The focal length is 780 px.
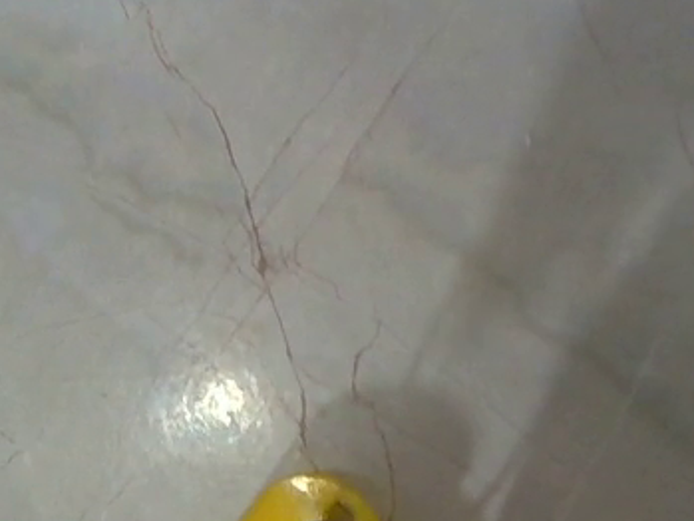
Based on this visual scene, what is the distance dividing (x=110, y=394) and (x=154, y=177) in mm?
34

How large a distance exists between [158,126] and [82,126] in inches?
0.57

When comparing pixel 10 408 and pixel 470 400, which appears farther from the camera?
pixel 10 408

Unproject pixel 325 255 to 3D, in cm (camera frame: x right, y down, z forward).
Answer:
(-0.3, -0.1, 10.7)

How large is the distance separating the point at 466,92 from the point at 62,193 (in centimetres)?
6.6

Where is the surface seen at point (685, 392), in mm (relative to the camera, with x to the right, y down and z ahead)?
(38, 15, 88)

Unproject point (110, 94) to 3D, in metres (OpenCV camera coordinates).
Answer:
(-0.037, -0.026, 0.124)

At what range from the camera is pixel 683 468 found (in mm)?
87

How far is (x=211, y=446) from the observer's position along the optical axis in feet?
0.359

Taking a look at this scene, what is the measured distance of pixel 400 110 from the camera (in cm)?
10.5

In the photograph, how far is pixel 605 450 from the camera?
90mm

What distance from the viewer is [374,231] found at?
104 millimetres

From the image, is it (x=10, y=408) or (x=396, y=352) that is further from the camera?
(x=10, y=408)

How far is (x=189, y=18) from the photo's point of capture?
0.393 ft

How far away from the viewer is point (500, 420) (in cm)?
9.5

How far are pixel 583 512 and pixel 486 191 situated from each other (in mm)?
40

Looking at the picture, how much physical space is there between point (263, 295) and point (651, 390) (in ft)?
0.169

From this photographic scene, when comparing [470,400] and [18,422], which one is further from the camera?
[18,422]

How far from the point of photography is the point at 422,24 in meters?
0.106

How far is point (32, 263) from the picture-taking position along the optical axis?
126mm

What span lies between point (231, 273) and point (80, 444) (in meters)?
0.037
